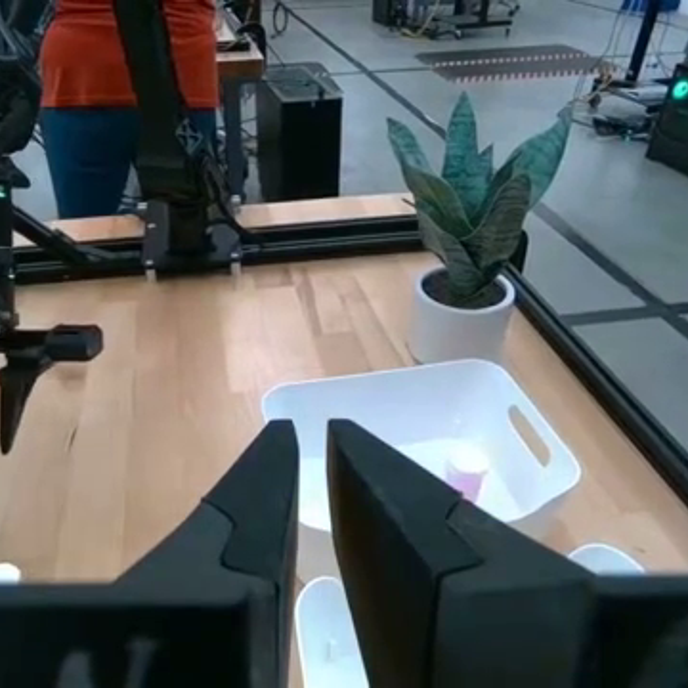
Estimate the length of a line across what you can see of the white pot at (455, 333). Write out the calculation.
True size ≈ 8.8 cm
Opposite edges: (413, 313), (508, 325)
Size in pixels = √((508 - 413)² + (325 - 313)²) = 96 px
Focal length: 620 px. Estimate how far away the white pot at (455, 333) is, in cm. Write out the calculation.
Distance = focal length × true size / size in pixels = 620 × 8.8 / 96 = 56.8 cm
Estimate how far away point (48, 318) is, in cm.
70.9
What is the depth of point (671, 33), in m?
4.494
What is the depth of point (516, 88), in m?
4.410
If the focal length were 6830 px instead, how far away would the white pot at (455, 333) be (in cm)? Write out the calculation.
Distance = focal length × true size / size in pixels = 6830 × 8.8 / 96 = 626.1 cm
